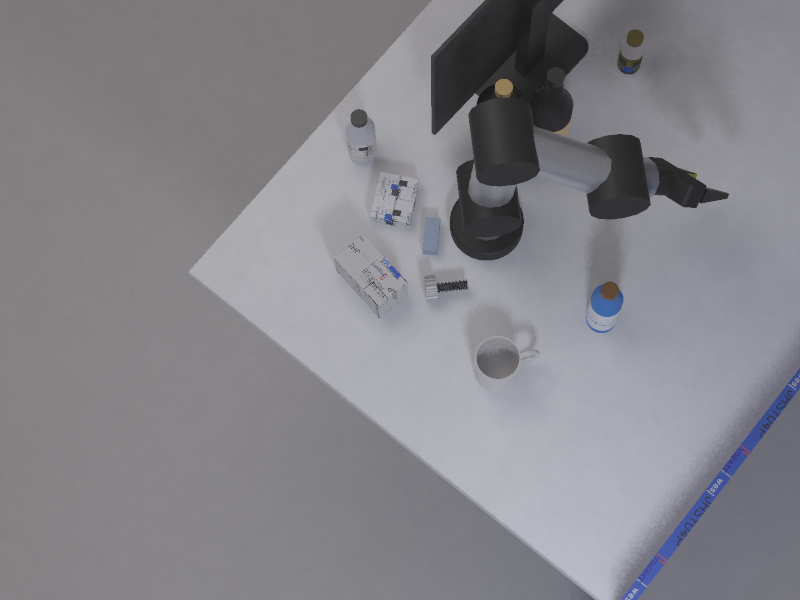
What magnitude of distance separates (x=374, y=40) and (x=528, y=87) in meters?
1.08

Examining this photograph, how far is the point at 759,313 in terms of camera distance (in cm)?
294.0

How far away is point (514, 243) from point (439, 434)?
1.214ft

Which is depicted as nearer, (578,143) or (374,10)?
(578,143)

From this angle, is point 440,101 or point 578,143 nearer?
point 578,143

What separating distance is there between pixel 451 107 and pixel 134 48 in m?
1.41

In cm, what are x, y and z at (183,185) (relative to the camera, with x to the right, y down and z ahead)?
(-52.2, -27.6, 397.6)

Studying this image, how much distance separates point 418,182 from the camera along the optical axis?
3.00m

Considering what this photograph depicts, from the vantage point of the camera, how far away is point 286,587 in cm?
367.5

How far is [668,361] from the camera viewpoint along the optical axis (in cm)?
291.7

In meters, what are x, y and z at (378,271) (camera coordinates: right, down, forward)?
(-0.038, -0.050, 2.900)

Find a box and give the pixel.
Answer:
(394, 200)

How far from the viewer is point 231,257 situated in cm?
299.4

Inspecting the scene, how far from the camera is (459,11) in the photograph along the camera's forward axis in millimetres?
3136

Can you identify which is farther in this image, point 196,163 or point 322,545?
point 196,163

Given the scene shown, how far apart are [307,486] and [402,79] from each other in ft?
3.55

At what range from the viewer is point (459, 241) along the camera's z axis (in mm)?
2958

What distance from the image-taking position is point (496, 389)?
2.89 meters
